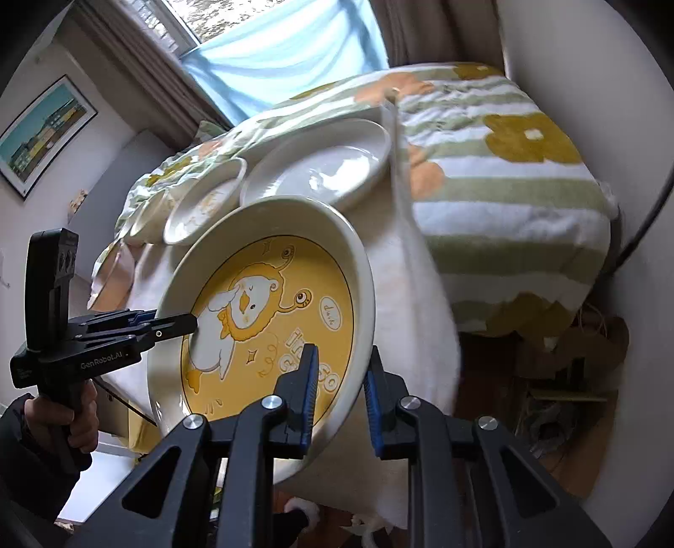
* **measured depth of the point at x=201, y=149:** 114.7 centimetres
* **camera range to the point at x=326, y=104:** 82.8 centimetres
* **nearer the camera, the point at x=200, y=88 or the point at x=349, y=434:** the point at x=349, y=434
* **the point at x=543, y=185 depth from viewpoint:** 33.9 centimetres
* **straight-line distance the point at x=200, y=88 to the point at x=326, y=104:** 100.7 centimetres
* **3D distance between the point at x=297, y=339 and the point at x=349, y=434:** 6.9 centimetres
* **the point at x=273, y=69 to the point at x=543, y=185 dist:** 149.9 centimetres
